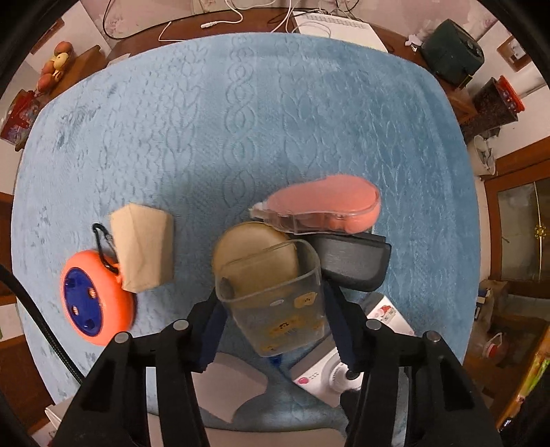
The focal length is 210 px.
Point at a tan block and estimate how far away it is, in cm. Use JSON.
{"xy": [142, 248], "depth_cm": 11.5}
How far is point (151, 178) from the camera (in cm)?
14.0
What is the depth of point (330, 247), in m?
0.122
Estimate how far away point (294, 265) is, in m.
0.122
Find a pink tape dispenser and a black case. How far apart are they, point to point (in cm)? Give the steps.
Pink tape dispenser: pixel (326, 206), depth ≈ 11.7 cm
Black case: pixel (351, 260), depth ≈ 12.2 cm
Gap across the image ≈ 3.6 cm
Depth gap = 12.2 - 11.7 = 0.5 cm
Distance = √(gap across the image² + depth gap²) = √(3.6² + 0.5²) = 3.6 cm
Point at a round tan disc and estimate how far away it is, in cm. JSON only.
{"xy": [246, 248], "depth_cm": 12.5}
